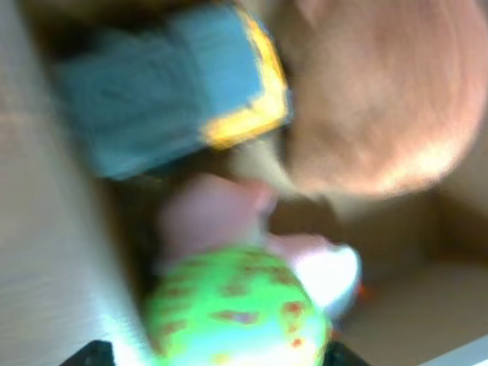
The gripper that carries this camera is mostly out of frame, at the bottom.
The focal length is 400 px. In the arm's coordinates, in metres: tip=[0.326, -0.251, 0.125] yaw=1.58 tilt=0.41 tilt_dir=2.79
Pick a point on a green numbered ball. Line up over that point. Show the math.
Green numbered ball: pixel (237, 326)
Where the gripper would land: (190, 318)
Offset right in the picture ≈ 0.015 m
Offset up in the picture ≈ -0.002 m
Picture right, in the arm's axes = (cos(yaw), sin(yaw)) = (cos(1.58), sin(1.58)) = (-0.009, 1.000)
Picture up, in the arm's axes = (-sin(yaw), cos(yaw)) = (-1.000, -0.009)
Move = offset right · picture right + offset up · picture up = 0.015 · (-0.009, 1.000) + (-0.002) · (-1.000, -0.009) = (0.002, 0.015) m
New position = tip + move = (0.326, -0.251) + (0.002, 0.015) = (0.328, -0.236) m
Length of the move = √(0.002² + 0.015²) = 0.015 m
Lined up before moving (within 0.02 m)? 0.015 < 0.02, so yes
